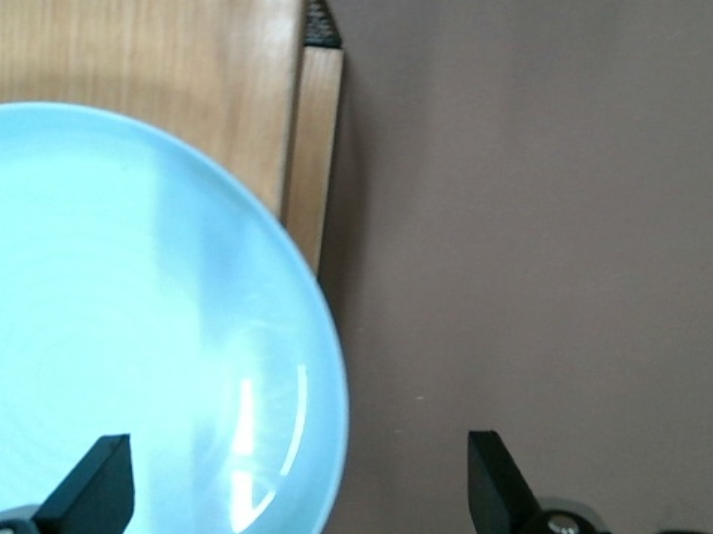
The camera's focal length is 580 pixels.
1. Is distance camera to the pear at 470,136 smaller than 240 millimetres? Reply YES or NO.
I can't answer that: there isn't a pear in the photo.
2. Point to a plate, then give the depth in mm.
81,336, 181 millimetres
3. Is the point at 20,524 less than 50 millimetres from the camera? Reply YES or NO.
NO
4. Find which of the point at 122,210 and the point at 321,116 lies farther from the camera.
The point at 321,116
